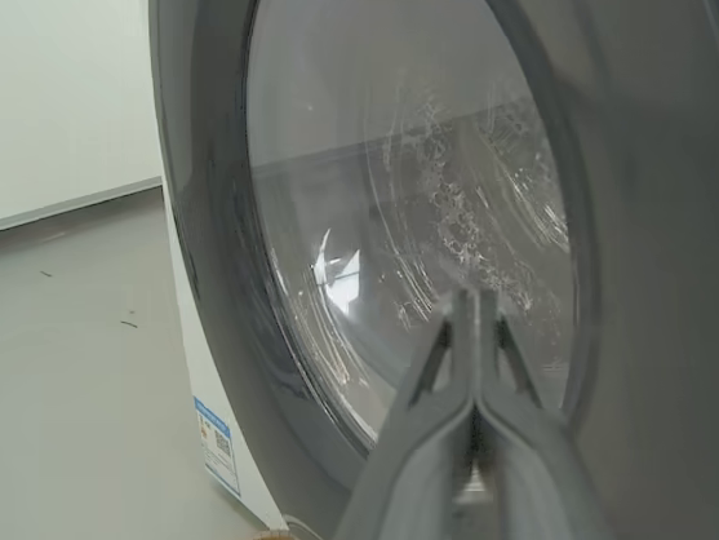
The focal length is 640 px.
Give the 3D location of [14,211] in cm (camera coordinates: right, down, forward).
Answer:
(-54.2, -9.5, 108.6)

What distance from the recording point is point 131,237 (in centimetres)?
115.4

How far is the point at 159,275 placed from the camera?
1.06 metres

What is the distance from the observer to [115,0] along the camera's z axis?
1.03m

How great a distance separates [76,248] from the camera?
1.11 m

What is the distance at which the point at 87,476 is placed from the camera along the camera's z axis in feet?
2.38

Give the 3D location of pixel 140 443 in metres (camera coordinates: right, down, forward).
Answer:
(-0.245, 0.196, 0.766)

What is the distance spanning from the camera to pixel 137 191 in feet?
3.96

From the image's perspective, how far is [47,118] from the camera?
41.35 inches

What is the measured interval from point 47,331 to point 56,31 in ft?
1.46

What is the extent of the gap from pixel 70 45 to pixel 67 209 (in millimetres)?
280

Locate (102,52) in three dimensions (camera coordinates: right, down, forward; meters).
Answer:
(-0.403, -0.346, 1.056)

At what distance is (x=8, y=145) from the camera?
40.68 inches

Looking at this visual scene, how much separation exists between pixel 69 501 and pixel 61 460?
0.193 ft

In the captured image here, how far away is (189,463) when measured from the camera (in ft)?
2.45
